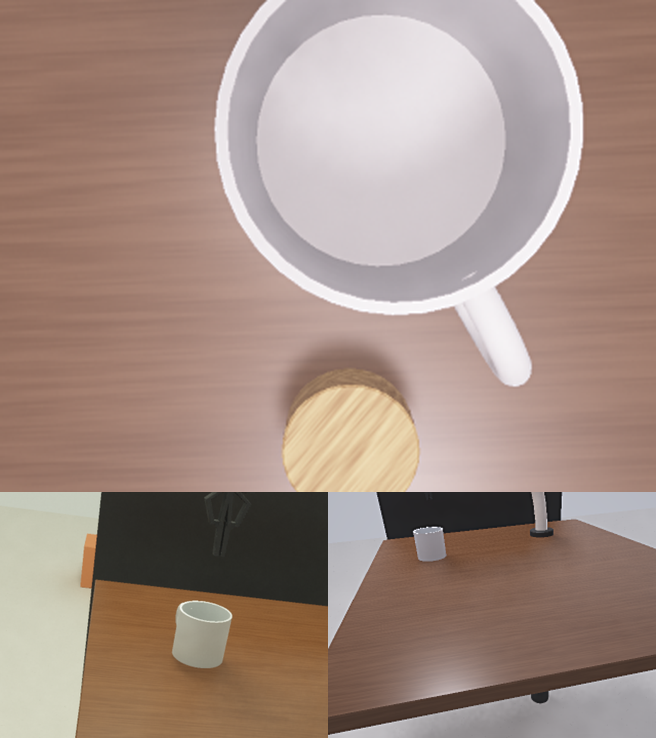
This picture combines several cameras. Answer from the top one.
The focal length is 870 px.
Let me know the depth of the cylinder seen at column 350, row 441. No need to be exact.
0.29 m
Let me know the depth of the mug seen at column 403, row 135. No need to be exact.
0.30 m
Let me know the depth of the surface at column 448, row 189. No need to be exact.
0.30 m
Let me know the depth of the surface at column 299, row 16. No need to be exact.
0.24 m
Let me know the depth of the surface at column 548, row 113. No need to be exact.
0.24 m
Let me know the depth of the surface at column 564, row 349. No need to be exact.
0.31 m
